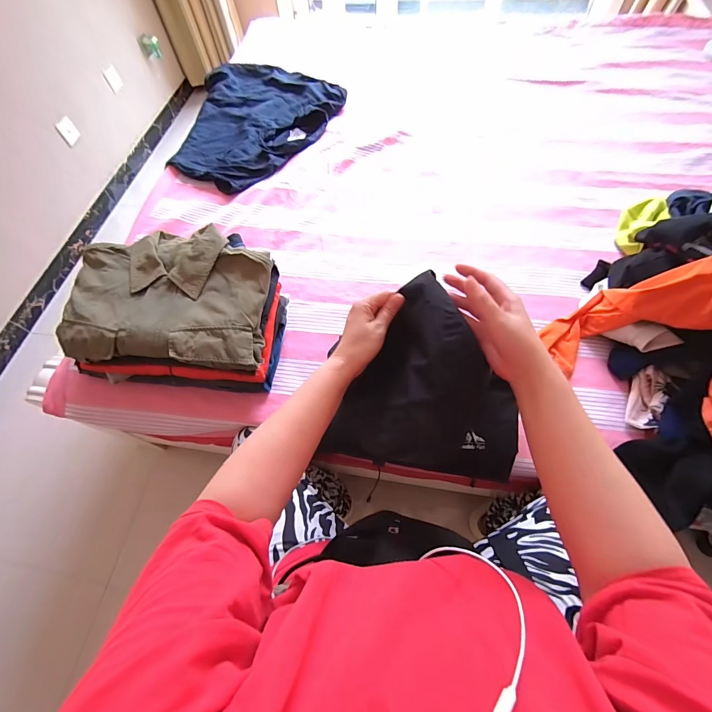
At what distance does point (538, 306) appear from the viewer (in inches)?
33.56

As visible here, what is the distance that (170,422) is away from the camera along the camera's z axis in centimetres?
83.4

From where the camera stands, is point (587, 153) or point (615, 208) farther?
point (587, 153)

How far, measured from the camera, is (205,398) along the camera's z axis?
2.651 feet

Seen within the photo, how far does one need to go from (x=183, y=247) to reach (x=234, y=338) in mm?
255

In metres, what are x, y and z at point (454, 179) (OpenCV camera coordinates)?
(0.299, -0.535, 1.058)

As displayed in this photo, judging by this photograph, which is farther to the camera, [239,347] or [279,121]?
[279,121]

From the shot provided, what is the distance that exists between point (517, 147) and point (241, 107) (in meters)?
0.985

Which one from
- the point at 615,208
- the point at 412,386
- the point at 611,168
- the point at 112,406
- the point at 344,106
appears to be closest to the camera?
the point at 412,386

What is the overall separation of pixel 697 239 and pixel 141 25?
2.808 meters

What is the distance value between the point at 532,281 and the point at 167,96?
251.1 centimetres

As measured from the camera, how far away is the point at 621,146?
3.784 feet

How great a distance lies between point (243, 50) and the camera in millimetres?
1527

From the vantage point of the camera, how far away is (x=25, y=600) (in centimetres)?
123.4

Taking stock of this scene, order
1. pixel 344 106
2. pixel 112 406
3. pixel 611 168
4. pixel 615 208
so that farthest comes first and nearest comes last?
pixel 344 106 > pixel 611 168 > pixel 615 208 > pixel 112 406

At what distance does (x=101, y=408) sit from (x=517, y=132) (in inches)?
58.08

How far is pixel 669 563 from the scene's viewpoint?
307 millimetres

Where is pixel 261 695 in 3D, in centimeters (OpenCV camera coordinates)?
(-5.7, 20.3, 20.9)

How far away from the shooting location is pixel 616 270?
2.568 ft

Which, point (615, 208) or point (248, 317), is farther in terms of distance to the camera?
point (615, 208)

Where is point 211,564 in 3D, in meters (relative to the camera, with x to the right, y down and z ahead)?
(-0.116, 0.168, 0.281)

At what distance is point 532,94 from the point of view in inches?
49.46

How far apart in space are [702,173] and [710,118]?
0.310 meters
